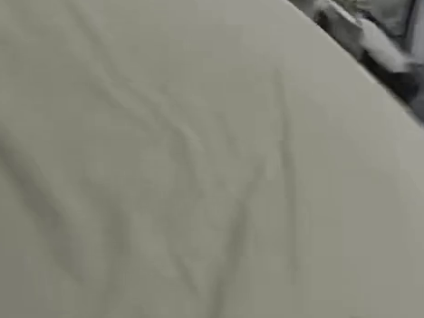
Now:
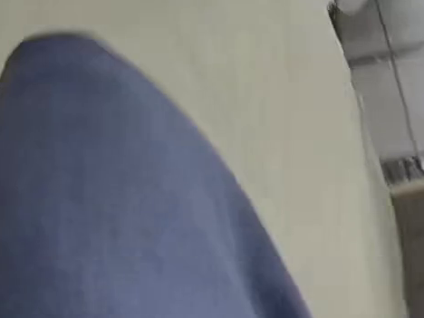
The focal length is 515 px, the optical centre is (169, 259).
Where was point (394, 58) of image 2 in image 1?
out of view
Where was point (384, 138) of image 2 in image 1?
out of view
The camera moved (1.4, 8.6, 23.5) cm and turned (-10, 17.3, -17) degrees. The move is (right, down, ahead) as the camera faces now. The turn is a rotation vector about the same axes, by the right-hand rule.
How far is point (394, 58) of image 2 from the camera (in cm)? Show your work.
Match in image 1: out of view, so can't triangulate
Estimated depth ≈ 323.6 cm
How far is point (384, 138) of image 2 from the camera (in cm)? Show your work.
Match in image 1: out of view, so can't triangulate
Estimated depth ≈ 293.2 cm
